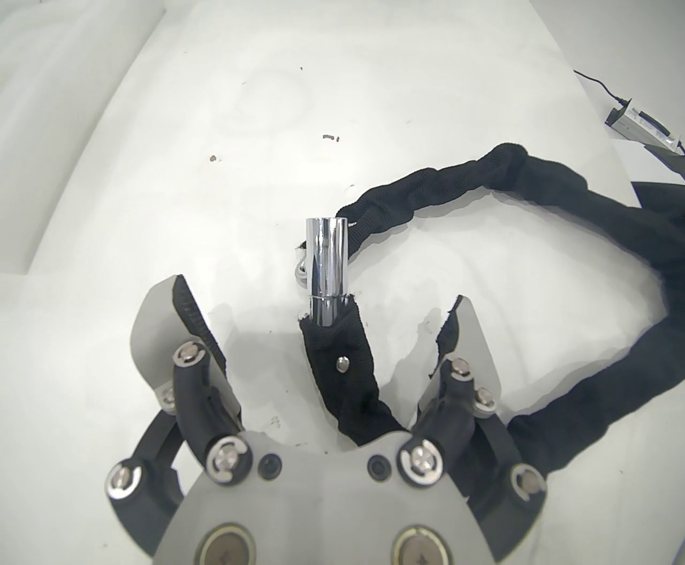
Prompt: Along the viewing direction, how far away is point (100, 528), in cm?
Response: That's 11.3 cm.

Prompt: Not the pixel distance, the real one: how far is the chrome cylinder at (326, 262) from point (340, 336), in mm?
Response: It's about 33 mm.

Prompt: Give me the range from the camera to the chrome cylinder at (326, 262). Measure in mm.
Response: Maybe 114 mm.

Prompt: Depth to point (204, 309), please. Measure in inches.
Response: Somewhere near 5.7 in.

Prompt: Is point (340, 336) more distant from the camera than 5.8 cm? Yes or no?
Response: Yes

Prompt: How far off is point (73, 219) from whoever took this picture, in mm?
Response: Maybe 165 mm.

